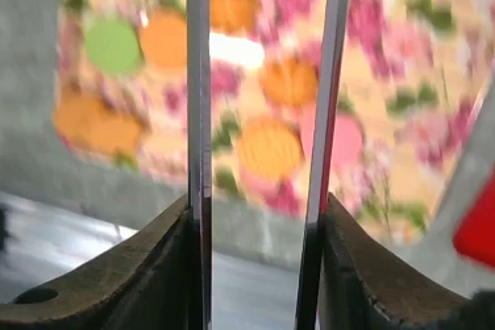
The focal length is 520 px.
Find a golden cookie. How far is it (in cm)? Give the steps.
Pixel: (269, 146)
Opposite edges: (241, 135), (299, 164)
Size in the image = sqrt((299 - 241)**2 + (164 - 135)**2) = 65 px
True size ~ 4.7 cm
Distance = focal length * true size / size in the image = 520 * 4.7 / 65 = 37.6 cm
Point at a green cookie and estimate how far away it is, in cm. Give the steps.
Pixel: (113, 51)
Opposite edges: (113, 19), (113, 74)
Size in the image = 74 - 19 = 55 px
True size ~ 4.0 cm
Distance = focal length * true size / size in the image = 520 * 4.0 / 55 = 37.8 cm
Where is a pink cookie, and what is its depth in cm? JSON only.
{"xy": [348, 147], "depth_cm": 37.6}
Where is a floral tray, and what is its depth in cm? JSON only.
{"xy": [435, 1], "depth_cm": 33.6}
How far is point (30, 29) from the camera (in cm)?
38.7
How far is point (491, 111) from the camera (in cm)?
36.3
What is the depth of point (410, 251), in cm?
41.7
